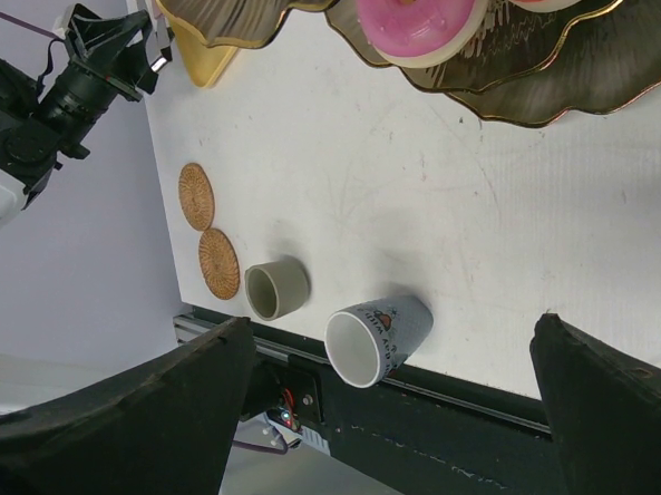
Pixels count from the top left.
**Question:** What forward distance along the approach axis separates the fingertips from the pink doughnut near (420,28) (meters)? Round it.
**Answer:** 0.15 meters.

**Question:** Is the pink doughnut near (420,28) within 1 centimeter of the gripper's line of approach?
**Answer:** No.

